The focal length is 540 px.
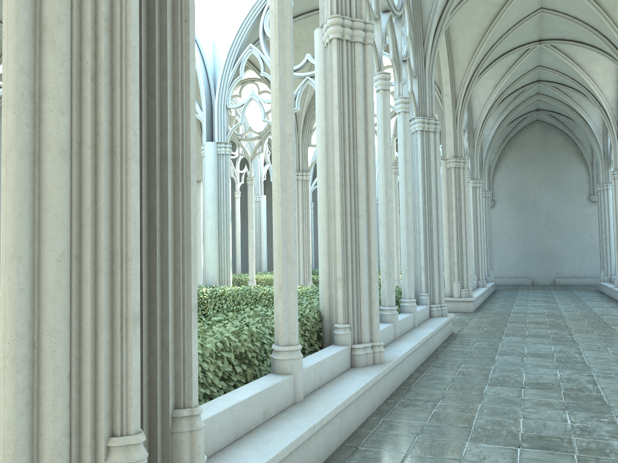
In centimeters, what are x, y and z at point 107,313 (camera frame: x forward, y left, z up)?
(215, 81, -33)

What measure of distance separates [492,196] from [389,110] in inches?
794

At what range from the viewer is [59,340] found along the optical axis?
208 centimetres

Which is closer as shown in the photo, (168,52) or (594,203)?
(168,52)

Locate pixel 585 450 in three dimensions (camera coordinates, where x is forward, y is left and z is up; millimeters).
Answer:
(4064, -2101, -1661)

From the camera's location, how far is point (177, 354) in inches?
99.8

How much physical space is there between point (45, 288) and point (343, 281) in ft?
12.4

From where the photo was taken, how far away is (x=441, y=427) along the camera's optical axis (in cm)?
465

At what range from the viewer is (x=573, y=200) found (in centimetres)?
2472

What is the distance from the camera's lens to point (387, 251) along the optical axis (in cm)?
735

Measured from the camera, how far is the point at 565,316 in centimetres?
1249

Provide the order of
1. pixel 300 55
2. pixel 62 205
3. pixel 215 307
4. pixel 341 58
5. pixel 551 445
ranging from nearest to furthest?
pixel 62 205, pixel 551 445, pixel 341 58, pixel 215 307, pixel 300 55

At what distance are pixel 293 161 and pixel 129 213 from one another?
229 centimetres

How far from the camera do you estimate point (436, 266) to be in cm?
994

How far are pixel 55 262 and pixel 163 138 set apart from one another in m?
0.79

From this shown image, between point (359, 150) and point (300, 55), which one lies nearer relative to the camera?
point (359, 150)

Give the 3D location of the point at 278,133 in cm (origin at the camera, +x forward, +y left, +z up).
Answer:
(432, 25, 79)

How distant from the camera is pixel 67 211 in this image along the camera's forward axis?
2.12 m

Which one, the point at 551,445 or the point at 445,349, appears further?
the point at 445,349

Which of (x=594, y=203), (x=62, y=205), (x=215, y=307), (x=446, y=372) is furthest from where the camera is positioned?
(x=594, y=203)

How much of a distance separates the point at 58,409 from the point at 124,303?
46cm

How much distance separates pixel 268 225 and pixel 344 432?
2658 centimetres

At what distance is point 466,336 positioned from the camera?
9.76 meters
